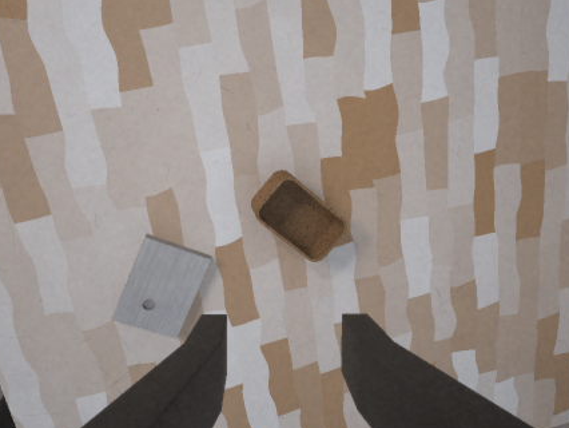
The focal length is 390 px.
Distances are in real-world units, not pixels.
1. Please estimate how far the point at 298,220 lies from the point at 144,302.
6.6 inches
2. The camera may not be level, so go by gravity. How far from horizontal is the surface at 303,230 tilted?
0°
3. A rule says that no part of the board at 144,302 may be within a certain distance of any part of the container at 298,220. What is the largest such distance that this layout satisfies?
2.4 inches
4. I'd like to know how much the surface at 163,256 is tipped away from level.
0°
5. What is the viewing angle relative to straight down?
22°
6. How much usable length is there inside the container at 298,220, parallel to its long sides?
3.1 inches
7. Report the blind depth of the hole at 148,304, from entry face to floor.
0.2 inches
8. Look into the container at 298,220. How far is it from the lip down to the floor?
1.1 inches
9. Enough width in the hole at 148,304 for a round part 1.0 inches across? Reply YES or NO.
NO
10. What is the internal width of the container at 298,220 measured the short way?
1.8 inches
